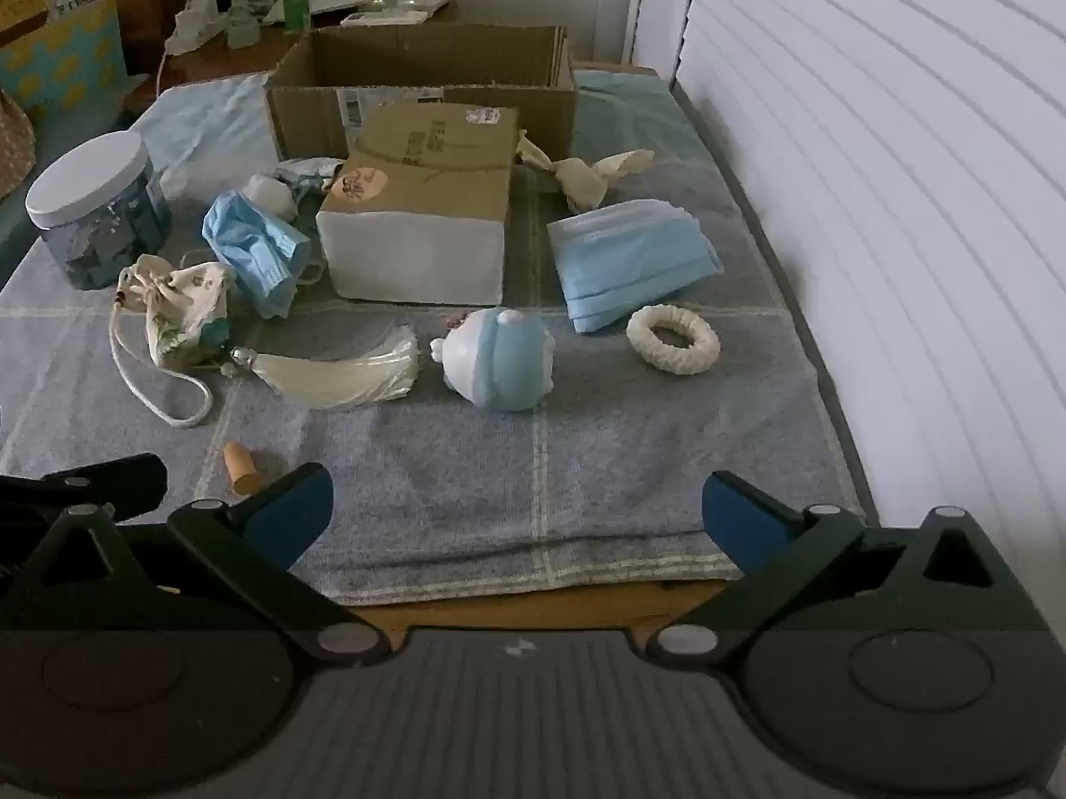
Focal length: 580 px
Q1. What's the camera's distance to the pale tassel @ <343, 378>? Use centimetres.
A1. 25.8cm.

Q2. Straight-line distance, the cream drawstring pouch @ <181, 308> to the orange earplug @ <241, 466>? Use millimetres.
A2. 103mm.

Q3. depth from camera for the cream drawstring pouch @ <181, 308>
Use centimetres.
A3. 26.6cm.

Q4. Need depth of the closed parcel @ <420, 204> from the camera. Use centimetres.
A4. 26.9cm.

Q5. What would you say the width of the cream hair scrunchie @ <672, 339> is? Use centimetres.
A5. 4.9cm.

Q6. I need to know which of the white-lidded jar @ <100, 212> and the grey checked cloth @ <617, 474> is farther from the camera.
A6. The white-lidded jar.

